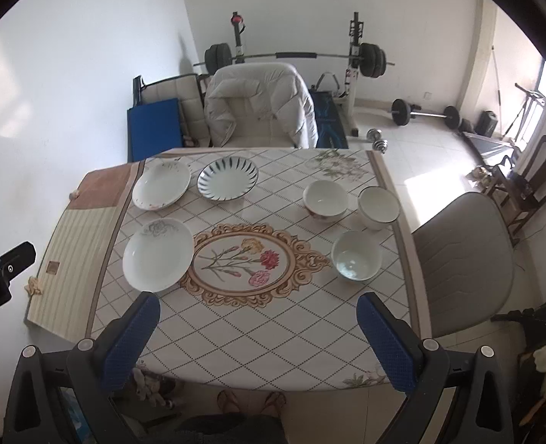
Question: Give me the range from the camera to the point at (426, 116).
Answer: That's 219.4 centimeters.

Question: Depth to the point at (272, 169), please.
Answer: 71.3 centimeters, roughly.

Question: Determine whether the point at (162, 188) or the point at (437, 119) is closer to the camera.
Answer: Closer: the point at (162, 188)

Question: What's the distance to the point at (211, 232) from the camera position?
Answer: It's 59.7 centimeters away.

